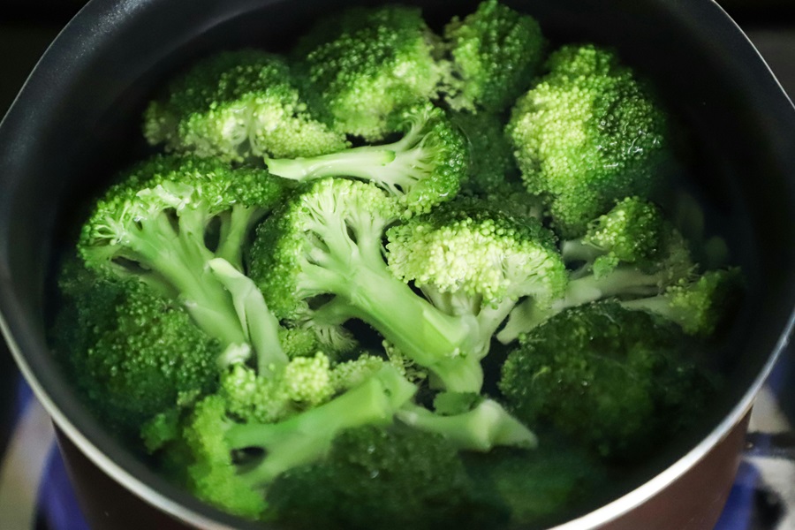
How much distance separates the camera from the broccoli stem @ (319,426)?
A: 6.4 inches
B: 3.5 inches
C: 11.7 inches
D: 1.9 inches
C
I'm curious how long the broccoli stem @ (319,426) is.
A: 6.7 inches
B: 2.9 inches
C: 4.4 inches
D: 1.9 inches
D
